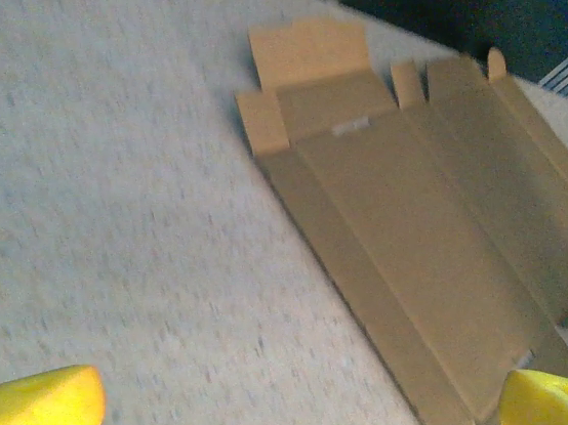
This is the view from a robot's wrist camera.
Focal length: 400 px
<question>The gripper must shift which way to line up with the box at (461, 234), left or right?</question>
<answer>right</answer>
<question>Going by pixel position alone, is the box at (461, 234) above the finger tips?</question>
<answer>yes</answer>
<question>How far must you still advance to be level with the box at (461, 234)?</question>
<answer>29.4 centimeters</answer>
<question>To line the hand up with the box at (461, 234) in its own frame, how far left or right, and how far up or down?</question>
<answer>right by 16.1 centimeters, then down by 10.0 centimeters</answer>
